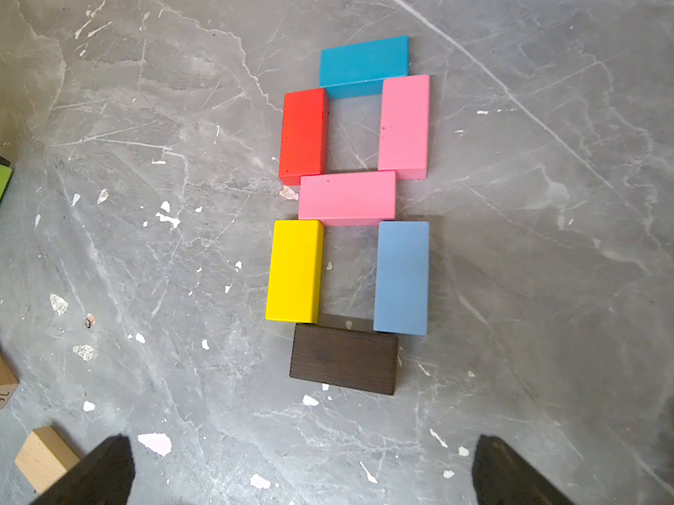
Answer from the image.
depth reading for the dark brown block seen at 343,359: 20.0 cm
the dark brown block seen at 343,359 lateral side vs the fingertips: right
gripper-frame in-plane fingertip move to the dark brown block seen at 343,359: right by 2.6 cm, down by 5.1 cm
